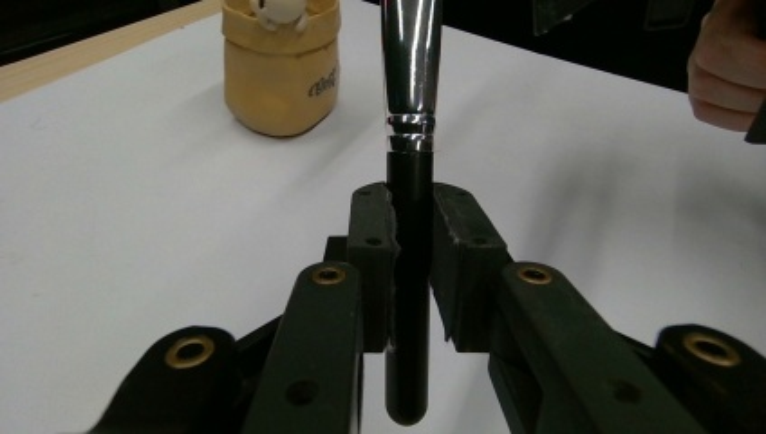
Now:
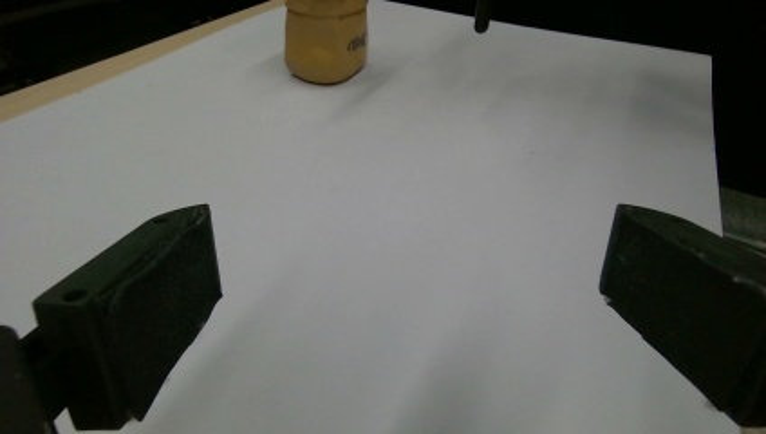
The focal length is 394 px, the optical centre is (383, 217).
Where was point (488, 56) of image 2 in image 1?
[491, 97]
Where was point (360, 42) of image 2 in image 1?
[326, 84]
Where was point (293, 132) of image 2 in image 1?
[224, 223]
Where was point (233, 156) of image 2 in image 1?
[131, 268]
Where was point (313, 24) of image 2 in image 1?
[260, 62]
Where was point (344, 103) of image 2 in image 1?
[300, 171]
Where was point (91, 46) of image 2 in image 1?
[24, 17]
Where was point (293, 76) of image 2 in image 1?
[237, 122]
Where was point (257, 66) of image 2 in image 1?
[192, 100]
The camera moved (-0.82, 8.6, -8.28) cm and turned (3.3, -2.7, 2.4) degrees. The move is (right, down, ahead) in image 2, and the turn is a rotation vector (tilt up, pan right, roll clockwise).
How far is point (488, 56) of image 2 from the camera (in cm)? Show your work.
In image 1: (491, 97)
Lens distortion: small
With the camera's turn undone = (491, 97) rotated by (-3.3, 2.7, -2.4) degrees = (505, 115)
Shift in y = 115 − 56 = 59 px
Pixels from centre = 115 − 217 = -102 px
Depth = (focal length × move down − pixels from centre × move ahead) ÷ shift = (394 × 8.6 − (-102) × (-8.28)) ÷ 59 = (3388.4 − 844.56) ÷ 59 = 2543.84 ÷ 59 = 43.1 cm
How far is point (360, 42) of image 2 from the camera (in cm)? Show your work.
In image 1: (326, 84)
Lens distortion: small
With the camera's turn undone = (326, 84) rotated by (-3.3, 2.7, -2.4) degrees = (341, 112)
Shift in y = 112 − 42 = 70 px
Pixels from centre = 112 − 217 = -105 px
Depth = (focal length × move down − pixels from centre × move ahead) ÷ shift = (394 × 8.6 − (-105) × (-8.28)) ÷ 70 = (3388.4 − 869.4) ÷ 70 = 2519 ÷ 70 = 36.0 cm
